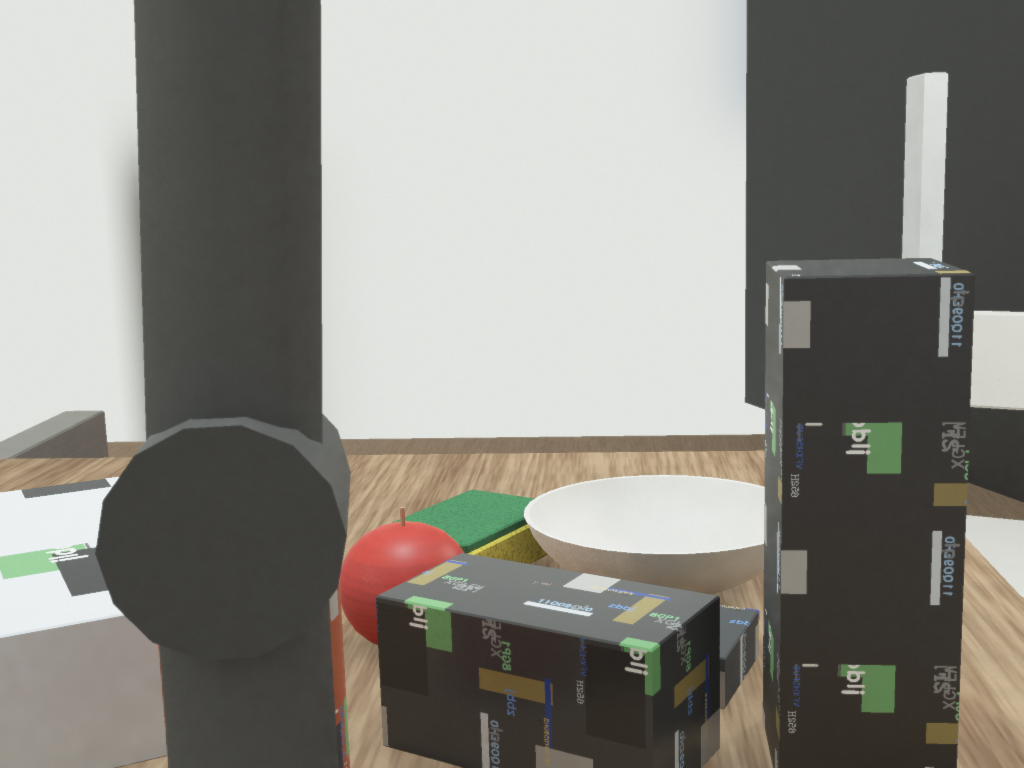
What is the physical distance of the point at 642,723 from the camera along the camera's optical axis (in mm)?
481

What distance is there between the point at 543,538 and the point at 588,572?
3.4 cm

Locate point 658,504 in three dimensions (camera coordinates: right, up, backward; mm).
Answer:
(98, -81, -832)

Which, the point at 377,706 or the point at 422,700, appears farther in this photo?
the point at 377,706

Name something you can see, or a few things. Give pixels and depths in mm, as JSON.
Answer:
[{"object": "bowl", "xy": [655, 528], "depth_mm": 821}]

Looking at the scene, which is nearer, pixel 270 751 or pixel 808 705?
pixel 270 751

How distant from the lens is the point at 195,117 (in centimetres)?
30.7

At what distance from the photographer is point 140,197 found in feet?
1.057

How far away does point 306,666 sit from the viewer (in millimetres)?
343

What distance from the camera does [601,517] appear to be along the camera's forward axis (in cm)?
82.0

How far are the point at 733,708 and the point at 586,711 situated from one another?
118 mm

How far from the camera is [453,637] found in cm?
52.3

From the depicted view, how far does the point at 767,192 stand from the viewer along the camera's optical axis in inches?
214.70

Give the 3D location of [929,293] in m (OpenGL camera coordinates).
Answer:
(0.154, 0.033, -0.459)

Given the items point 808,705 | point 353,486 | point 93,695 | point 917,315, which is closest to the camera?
point 917,315

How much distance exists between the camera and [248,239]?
0.314 m

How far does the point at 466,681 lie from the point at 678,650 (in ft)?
0.301

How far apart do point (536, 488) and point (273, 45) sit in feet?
2.286
